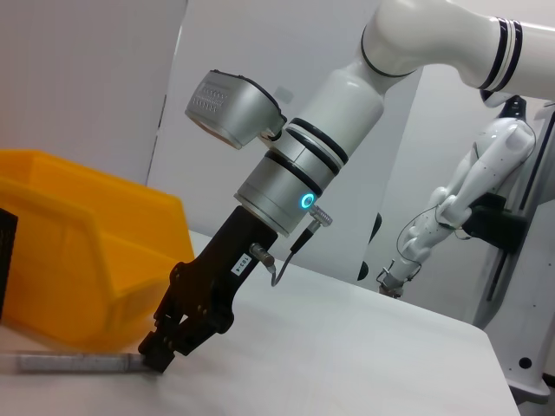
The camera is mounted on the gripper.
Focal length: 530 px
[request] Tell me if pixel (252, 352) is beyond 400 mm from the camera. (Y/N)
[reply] Y
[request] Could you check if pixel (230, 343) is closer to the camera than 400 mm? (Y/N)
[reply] N
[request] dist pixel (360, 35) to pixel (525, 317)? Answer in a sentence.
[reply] I get 1536 mm.
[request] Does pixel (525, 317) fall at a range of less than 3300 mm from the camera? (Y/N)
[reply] Y
